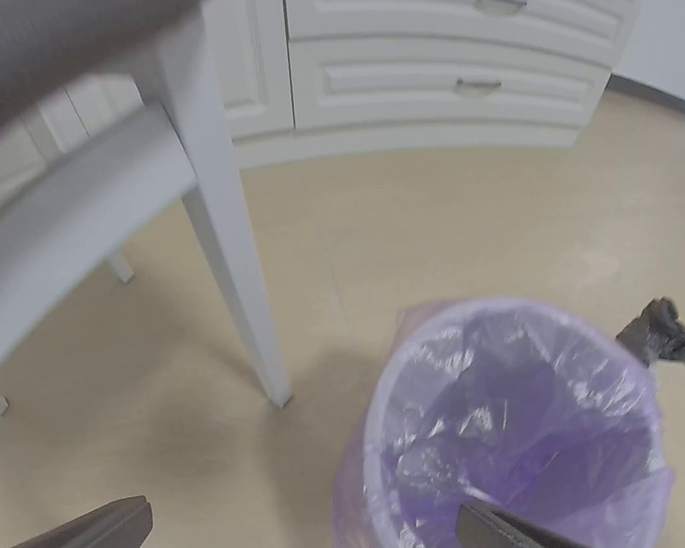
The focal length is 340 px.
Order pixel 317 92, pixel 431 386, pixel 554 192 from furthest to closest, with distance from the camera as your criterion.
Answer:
1. pixel 554 192
2. pixel 317 92
3. pixel 431 386

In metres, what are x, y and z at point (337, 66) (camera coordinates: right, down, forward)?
(-0.002, -0.393, 0.605)

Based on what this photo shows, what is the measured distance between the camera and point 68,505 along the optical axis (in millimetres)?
299

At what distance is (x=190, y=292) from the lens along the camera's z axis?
1.730 ft

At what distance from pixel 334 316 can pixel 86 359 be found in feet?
1.35

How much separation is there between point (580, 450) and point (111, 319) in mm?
646

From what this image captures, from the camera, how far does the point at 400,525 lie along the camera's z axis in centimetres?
15.2

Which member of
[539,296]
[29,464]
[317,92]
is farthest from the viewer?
[317,92]

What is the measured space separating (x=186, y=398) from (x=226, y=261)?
32.0 cm

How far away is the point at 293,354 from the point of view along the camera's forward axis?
0.47m

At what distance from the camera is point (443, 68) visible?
651 millimetres

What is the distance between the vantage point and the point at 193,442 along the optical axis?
0.38 meters

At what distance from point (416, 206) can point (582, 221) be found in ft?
1.29

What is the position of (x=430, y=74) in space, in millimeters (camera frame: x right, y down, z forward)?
(184, -410, 658)

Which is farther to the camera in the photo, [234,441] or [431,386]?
[234,441]

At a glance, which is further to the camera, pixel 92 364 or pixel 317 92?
pixel 317 92

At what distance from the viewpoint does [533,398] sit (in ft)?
0.75

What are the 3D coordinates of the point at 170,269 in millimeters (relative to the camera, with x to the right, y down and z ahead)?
(-302, -16, 558)

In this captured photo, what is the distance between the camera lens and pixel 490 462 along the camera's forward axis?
0.24 m

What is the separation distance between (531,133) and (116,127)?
0.98 metres

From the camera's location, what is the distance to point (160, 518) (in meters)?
0.31

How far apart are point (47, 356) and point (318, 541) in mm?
529

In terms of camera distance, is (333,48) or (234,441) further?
(333,48)
